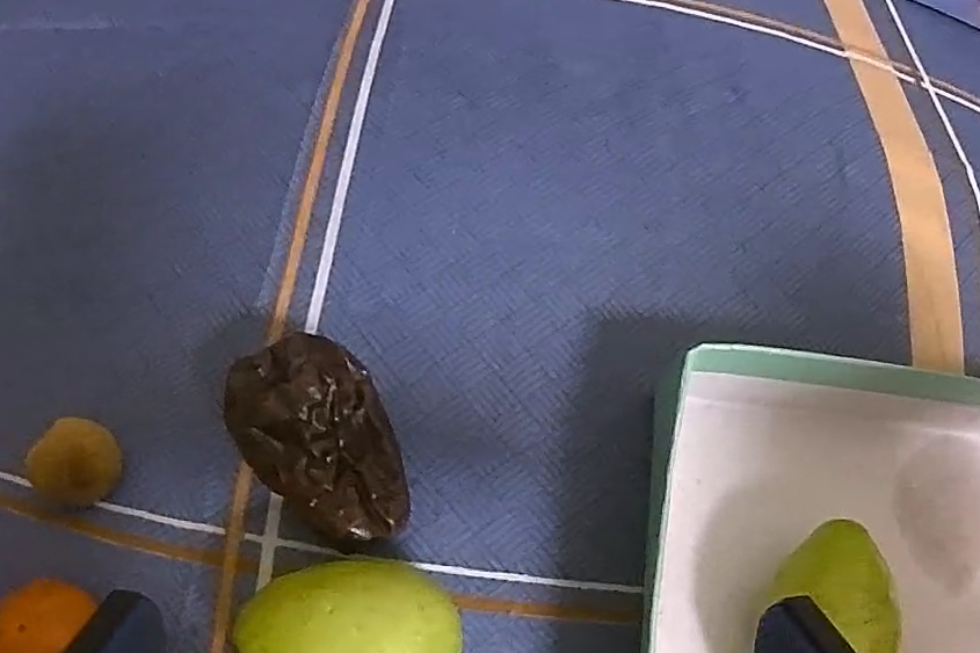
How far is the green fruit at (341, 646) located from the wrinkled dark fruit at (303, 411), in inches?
~2 in
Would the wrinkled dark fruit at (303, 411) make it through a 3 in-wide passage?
Yes
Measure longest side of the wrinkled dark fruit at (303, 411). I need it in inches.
~2 in
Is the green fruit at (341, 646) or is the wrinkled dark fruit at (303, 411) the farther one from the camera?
The wrinkled dark fruit
